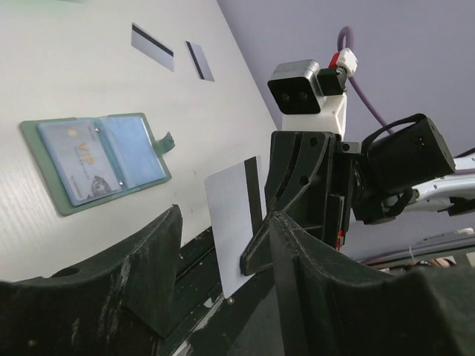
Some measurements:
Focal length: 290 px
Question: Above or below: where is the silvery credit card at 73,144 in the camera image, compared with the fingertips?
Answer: above

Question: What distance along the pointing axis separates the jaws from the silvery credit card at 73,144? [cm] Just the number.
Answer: 15.3

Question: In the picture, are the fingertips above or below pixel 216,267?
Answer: above

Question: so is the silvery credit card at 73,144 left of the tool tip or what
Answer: yes

